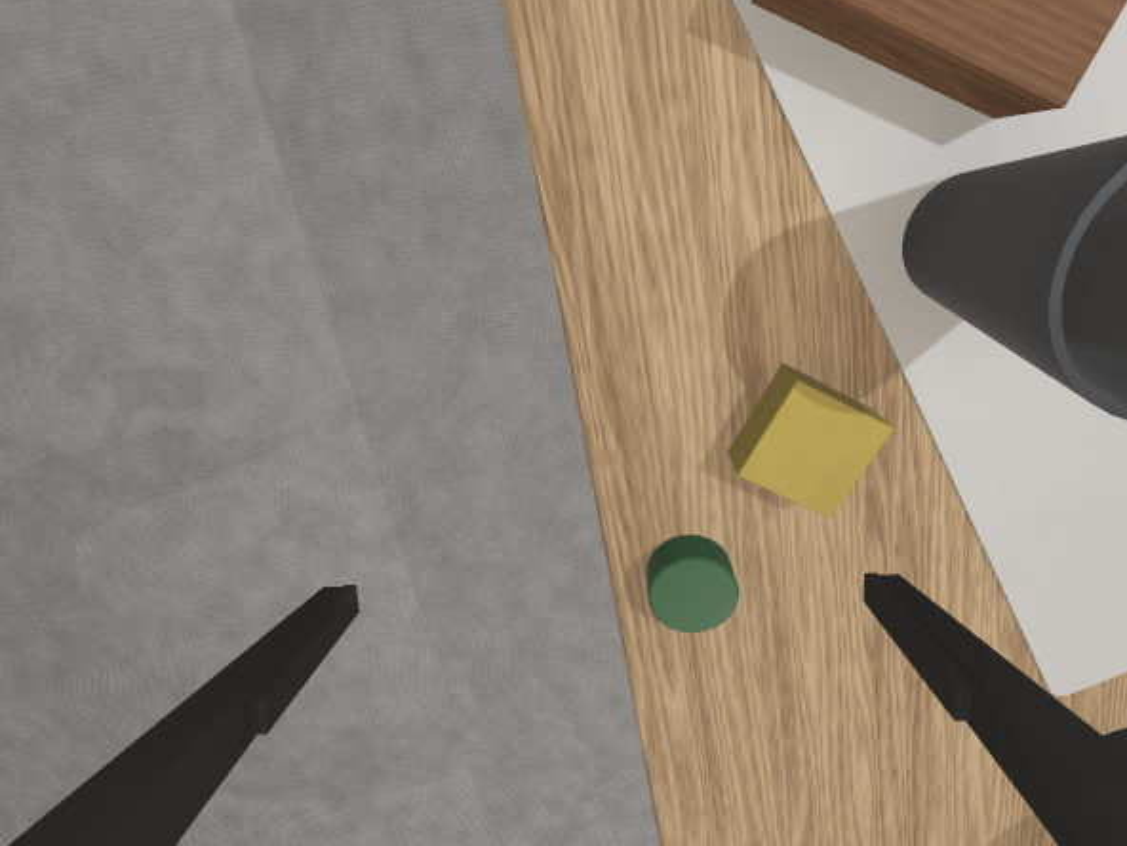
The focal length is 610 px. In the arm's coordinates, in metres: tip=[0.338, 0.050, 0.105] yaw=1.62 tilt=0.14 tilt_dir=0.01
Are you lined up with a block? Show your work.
Block: at (808, 441)
Where the gripper would land: (613, 343)
Gap right in the image: about 0.082 m
Gap up in the image: about -0.038 m
Image right, in the arm's axes = (cos(yaw), sin(yaw)) = (cos(1.62), sin(1.62)) = (-0.049, 0.999)
Image up, in the arm's axes = (-sin(yaw), cos(yaw)) = (-0.999, -0.049)
Move = gap right * image right + gap up * image up = 0.082 * (-0.049, 0.999) + (-0.038) * (-0.999, -0.049) = (0.034, 0.084) m
Target = tip + move = (0.338, 0.050) + (0.034, 0.084) = (0.372, 0.134) m
Length of the move = sqrt(0.034^2 + 0.084^2) = 0.091 m
Lined up (within 0.02 m)? 0.091 >= 0.02, so no
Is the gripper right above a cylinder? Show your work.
Cylinder: at (692, 584)
Where the gripper would land: (613, 343)
Gap right in the image: about 0.034 m
Gap up in the image: about -0.113 m
Image right, in the arm's axes = (cos(yaw), sin(yaw)) = (cos(1.62), sin(1.62)) = (-0.049, 0.999)
Image up, in the arm's axes = (-sin(yaw), cos(yaw)) = (-0.999, -0.049)
Move = gap right * image right + gap up * image up = 0.034 * (-0.049, 0.999) + (-0.113) * (-0.999, -0.049) = (0.111, 0.040) m
Target = tip + move = (0.338, 0.050) + (0.111, 0.040) = (0.449, 0.090) m
Length of the move = sqrt(0.111^2 + 0.040^2) = 0.118 m
Lined up (within 0.02 m)? 0.118 >= 0.02, so no
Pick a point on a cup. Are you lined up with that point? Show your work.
Cup: at (1114, 277)
Where the gripper would land: (613, 343)
Gap right in the image: about 0.177 m
Gap up in the image: about 0.031 m
Image right, in the arm's axes = (cos(yaw), sin(yaw)) = (cos(1.62), sin(1.62)) = (-0.049, 0.999)
Image up, in the arm's axes = (-sin(yaw), cos(yaw)) = (-0.999, -0.049)
Move = gap right * image right + gap up * image up = 0.177 * (-0.049, 0.999) + 0.031 * (-0.999, -0.049) = (-0.040, 0.175) m
Target = tip + move = (0.338, 0.050) + (-0.040, 0.175) = (0.298, 0.225) m
Length of the move = sqrt((-0.040)^2 + 0.175^2) = 0.180 m
Lined up (within 0.02 m)? 0.180 >= 0.02, so no
